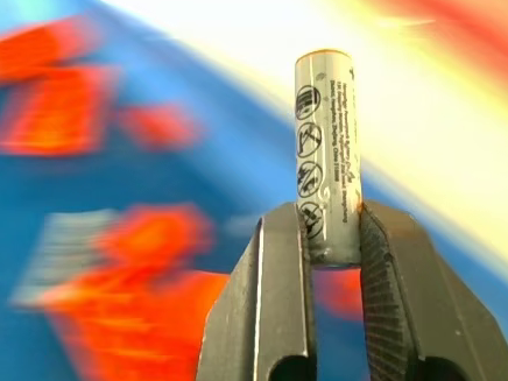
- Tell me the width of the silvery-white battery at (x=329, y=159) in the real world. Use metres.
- 0.013 m
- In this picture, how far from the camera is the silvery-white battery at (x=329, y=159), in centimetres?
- 9.9 cm
